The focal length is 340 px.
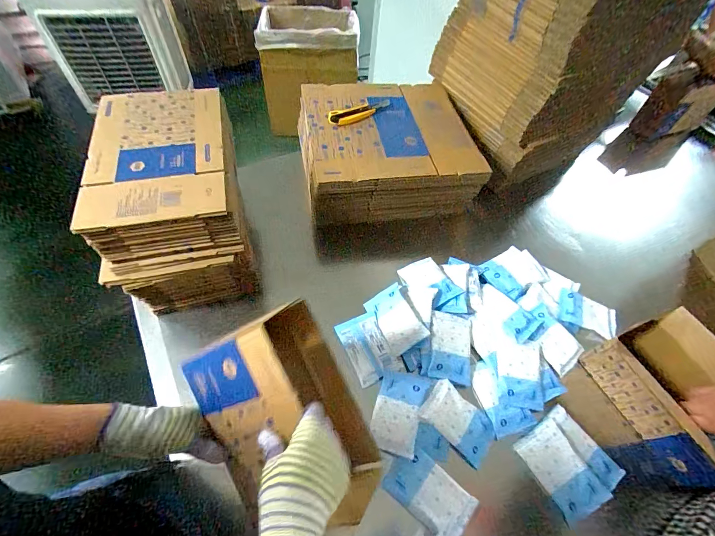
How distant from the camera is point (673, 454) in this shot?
0.613m

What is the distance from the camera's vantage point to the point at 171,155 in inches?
24.91

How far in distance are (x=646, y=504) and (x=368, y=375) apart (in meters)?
0.562

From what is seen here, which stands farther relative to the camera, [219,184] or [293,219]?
[293,219]

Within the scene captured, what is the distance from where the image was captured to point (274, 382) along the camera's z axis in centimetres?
38.4

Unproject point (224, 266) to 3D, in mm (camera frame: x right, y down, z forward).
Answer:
(-251, -3, 638)

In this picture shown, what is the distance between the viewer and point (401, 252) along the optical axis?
1.009m

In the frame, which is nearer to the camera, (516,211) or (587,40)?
(587,40)

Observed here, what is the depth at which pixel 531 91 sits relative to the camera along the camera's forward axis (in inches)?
32.38

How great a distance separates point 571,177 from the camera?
1.269 m

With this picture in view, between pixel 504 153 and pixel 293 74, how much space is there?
6.677 feet

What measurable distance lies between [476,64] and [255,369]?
101.4cm

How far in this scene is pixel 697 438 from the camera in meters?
0.540

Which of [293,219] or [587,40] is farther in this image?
[293,219]

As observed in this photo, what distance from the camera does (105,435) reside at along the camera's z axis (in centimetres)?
39.7

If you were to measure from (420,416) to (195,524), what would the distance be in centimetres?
36.6

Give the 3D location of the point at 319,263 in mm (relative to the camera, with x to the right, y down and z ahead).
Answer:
(-116, -13, 1033)

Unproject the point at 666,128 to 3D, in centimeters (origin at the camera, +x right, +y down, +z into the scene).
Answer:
(114.6, -51.7, 125.8)

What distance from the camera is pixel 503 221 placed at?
1.096 meters

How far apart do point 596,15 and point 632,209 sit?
0.795 meters

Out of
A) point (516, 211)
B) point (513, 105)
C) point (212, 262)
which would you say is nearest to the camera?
point (212, 262)

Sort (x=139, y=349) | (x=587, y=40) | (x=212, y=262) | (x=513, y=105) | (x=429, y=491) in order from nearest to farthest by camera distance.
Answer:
(x=429, y=491)
(x=212, y=262)
(x=587, y=40)
(x=513, y=105)
(x=139, y=349)

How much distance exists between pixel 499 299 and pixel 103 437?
2.359ft
